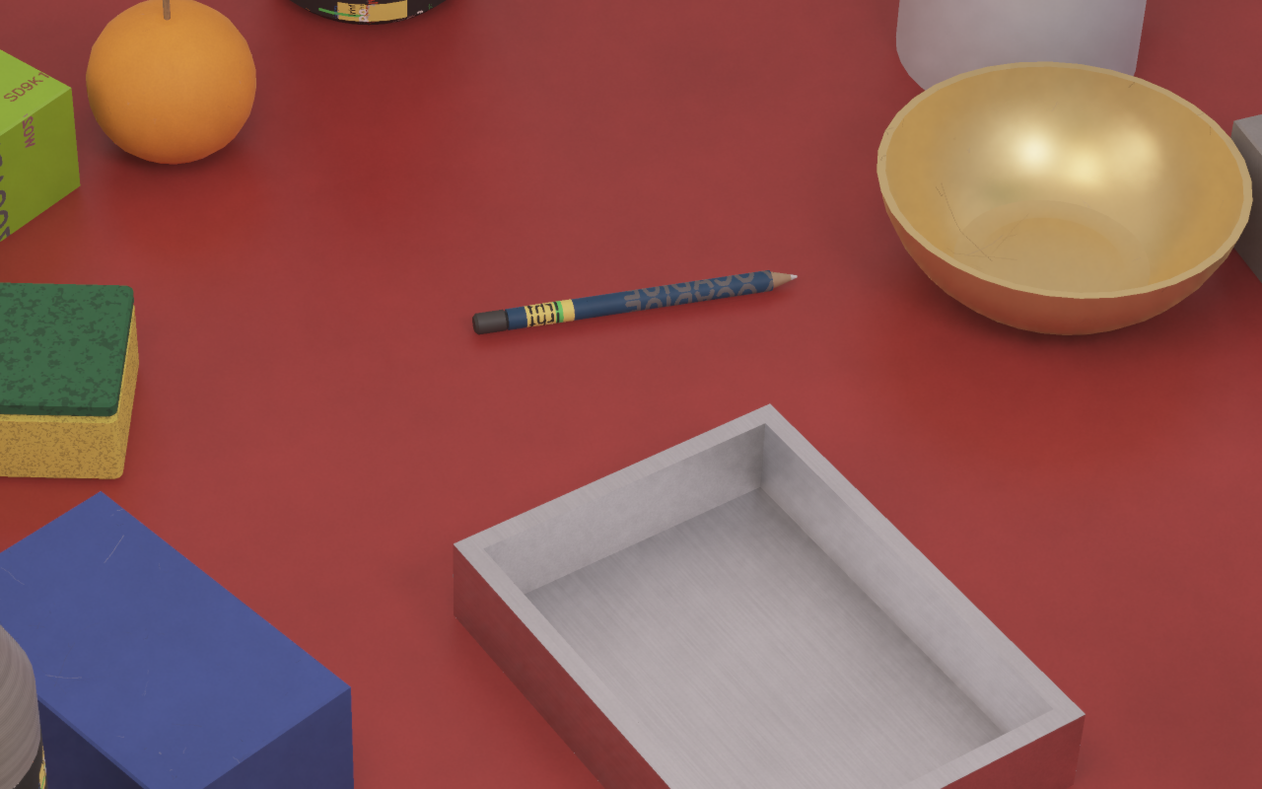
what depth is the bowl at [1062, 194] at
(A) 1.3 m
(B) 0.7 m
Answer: (A)
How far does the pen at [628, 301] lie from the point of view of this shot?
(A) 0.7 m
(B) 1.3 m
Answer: (B)
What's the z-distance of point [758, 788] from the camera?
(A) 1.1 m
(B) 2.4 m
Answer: (A)
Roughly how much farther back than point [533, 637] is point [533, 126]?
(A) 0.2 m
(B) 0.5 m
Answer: (A)
